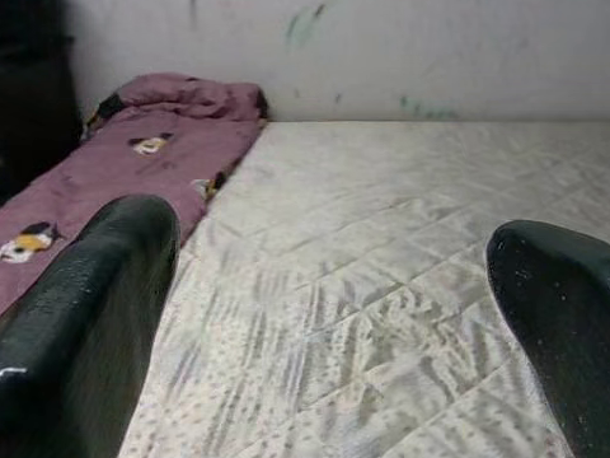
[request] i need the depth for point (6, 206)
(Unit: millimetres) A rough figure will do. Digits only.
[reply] 1023
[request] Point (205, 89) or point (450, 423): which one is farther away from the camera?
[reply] point (205, 89)
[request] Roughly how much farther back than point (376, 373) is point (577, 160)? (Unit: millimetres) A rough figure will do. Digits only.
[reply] 531
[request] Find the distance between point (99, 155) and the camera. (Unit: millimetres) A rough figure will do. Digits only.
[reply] 1213
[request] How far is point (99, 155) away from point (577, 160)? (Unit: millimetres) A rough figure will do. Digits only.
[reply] 1104
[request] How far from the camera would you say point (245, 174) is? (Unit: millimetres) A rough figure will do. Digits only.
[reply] 1155
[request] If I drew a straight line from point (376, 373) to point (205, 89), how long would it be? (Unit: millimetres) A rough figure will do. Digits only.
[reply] 1013
